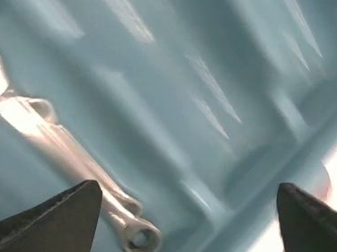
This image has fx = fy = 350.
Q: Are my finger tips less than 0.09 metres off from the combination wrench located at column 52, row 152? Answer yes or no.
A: No.
